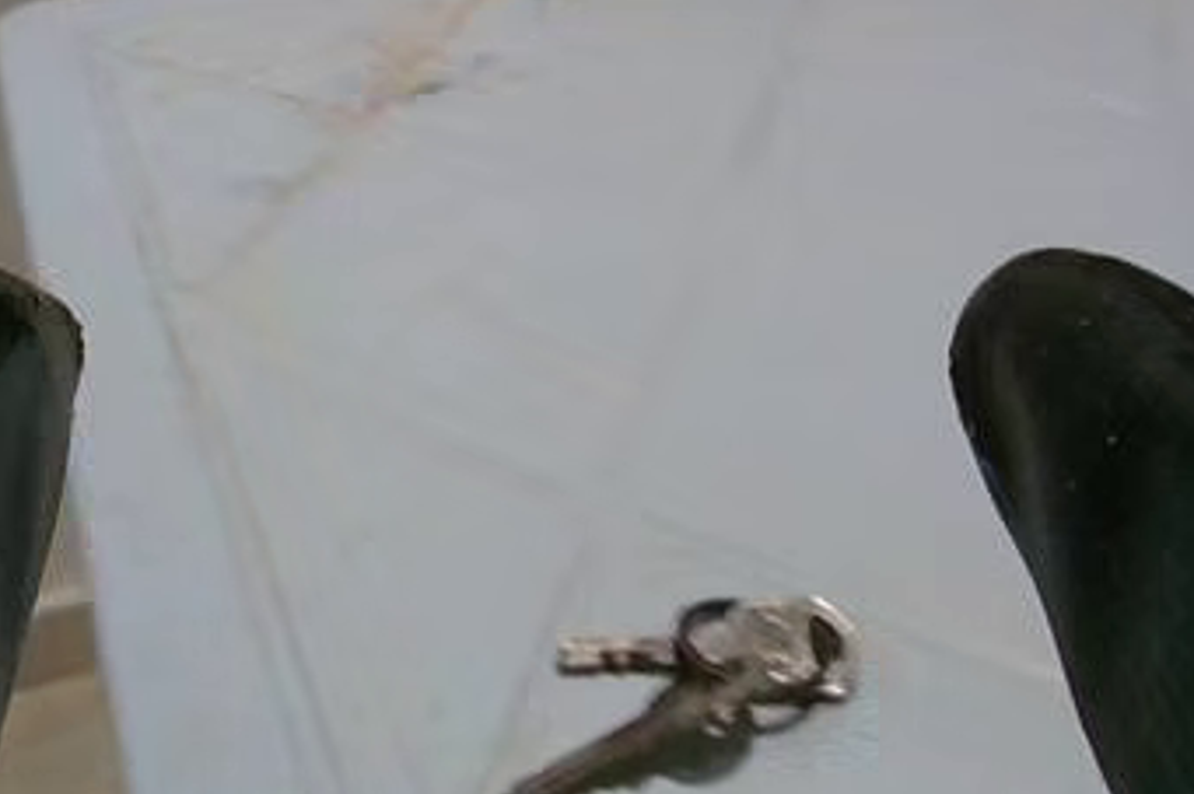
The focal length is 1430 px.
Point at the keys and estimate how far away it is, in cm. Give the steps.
Pixel: (698, 687)
Opposite edges: (651, 637), (691, 768)
Span in pixels = √((691 − 651)² + (768 − 637)²) = 137 px
Actual span ≈ 2.4 cm
Distance from the camera = focal length × actual span / span in pixels = 1430 × 2.4 / 137 = 25.1 cm
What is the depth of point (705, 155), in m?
0.399
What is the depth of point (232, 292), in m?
0.350
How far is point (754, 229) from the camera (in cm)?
36.7
